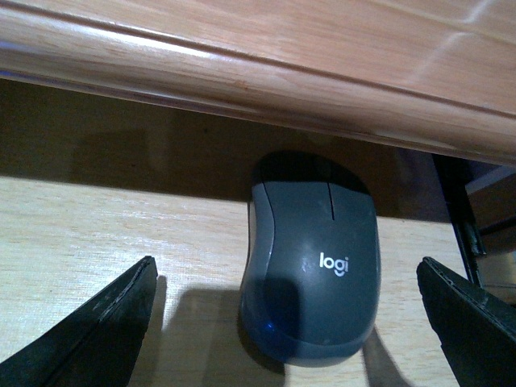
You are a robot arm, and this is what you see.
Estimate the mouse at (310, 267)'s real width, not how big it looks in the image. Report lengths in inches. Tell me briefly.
The mouse at (310, 267): about 2.1 inches.
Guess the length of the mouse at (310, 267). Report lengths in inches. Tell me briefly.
Probably 3.4 inches.
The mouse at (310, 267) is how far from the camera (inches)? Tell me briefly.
It's roughly 4.5 inches from the lens.
